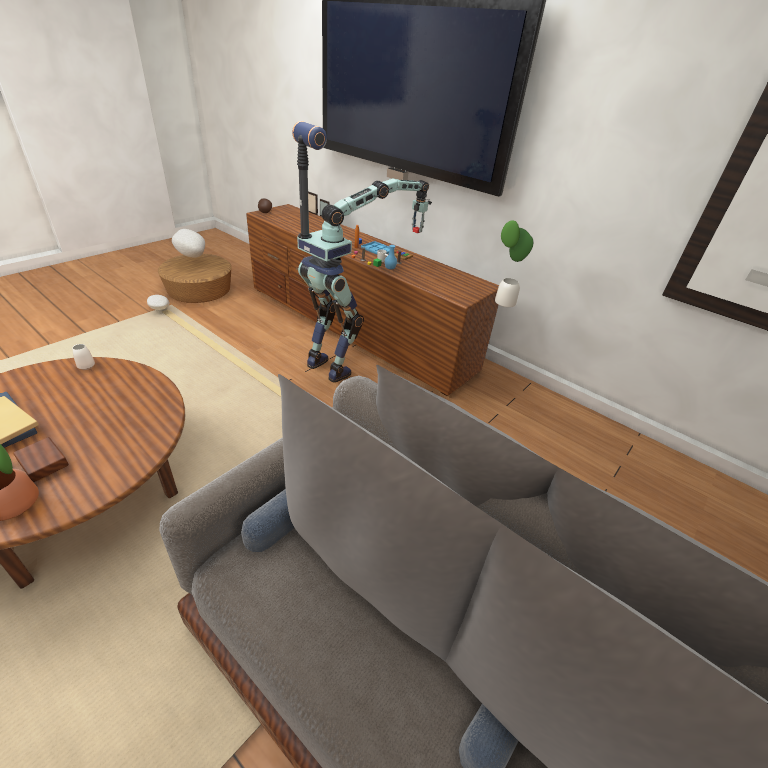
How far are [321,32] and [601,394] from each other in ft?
11.544

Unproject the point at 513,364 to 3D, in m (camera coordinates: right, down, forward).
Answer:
(1.034, -0.156, 3.590)

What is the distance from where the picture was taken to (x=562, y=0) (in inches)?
96.62

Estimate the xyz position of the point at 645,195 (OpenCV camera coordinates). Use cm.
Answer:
(150.2, -108.3, 258.3)

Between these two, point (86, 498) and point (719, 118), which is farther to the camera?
point (719, 118)

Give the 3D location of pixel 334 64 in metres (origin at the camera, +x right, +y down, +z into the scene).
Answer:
(-0.373, -2.405, 3.384)

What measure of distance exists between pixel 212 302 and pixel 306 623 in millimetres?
3338

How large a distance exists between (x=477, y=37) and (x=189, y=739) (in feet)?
12.136

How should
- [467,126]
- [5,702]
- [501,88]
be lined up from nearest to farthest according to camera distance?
[5,702]
[501,88]
[467,126]

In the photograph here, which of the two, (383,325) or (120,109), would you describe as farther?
(120,109)

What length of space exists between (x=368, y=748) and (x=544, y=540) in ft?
2.515

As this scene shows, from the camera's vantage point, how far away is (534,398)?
3360mm

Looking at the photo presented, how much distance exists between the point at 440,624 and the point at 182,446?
2.029 meters

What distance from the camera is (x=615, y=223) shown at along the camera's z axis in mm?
2744

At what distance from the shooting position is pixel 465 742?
1.195 metres

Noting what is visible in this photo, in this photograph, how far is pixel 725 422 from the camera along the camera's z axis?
2.811 meters

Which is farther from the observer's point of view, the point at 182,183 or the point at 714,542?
the point at 182,183

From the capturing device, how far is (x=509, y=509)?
4.768 feet

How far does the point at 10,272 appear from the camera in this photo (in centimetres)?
424.9

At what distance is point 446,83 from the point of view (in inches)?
114.03

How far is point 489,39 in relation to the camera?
8.613ft

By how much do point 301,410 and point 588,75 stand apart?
2595 millimetres

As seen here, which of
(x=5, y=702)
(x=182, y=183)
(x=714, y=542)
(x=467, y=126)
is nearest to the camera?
(x=5, y=702)
